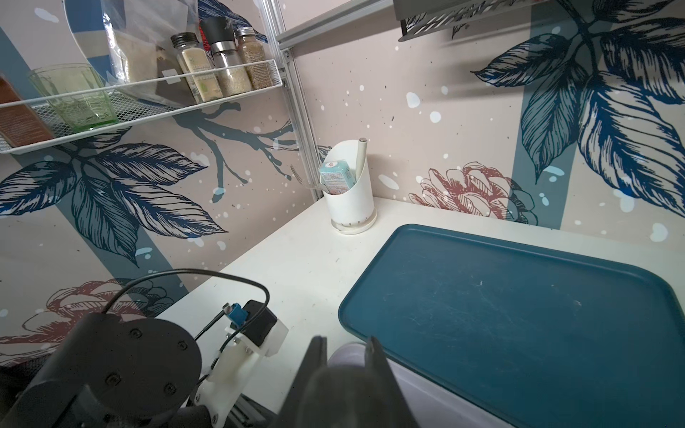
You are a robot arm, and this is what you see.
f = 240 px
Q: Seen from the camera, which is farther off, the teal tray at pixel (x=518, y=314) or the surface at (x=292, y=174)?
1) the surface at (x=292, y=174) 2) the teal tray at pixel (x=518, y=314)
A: 1
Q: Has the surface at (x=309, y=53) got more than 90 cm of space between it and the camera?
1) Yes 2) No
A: 2
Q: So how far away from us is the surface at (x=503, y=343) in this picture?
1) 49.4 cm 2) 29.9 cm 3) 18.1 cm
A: 2
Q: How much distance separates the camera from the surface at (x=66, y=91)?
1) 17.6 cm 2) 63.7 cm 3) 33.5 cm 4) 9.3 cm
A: 3
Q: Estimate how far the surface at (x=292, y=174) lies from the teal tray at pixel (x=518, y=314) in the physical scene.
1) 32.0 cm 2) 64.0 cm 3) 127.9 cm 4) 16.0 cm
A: 2
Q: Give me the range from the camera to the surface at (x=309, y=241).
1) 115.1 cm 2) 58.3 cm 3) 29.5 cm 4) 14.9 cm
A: 2
